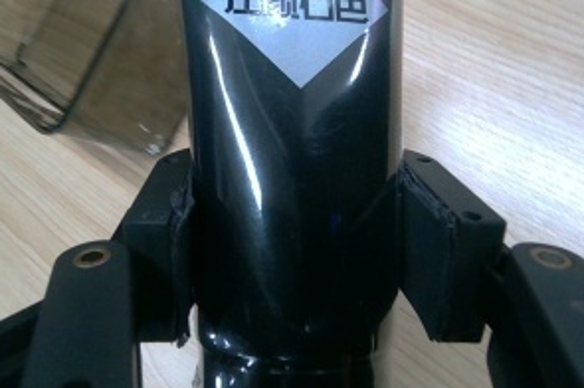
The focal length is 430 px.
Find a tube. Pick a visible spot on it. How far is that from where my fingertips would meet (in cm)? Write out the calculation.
Where the fingertips would meet: pixel (290, 181), depth ≈ 11.2 cm
Tube: pixel (290, 8), depth ≈ 7.2 cm
Forward = object depth - fingertip depth = 7.2 - 11.2 = -4.0 cm
Right of the fingertips ≈ -0.3 cm
Down from the fingertips ≈ -3.1 cm
Distance = √(forward² + right² + down²) = √((-4.0)² + (-0.3)² + (-3.1)²) = 5.1 cm
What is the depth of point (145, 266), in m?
0.070
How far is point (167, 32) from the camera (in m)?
0.206
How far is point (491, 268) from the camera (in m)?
0.069
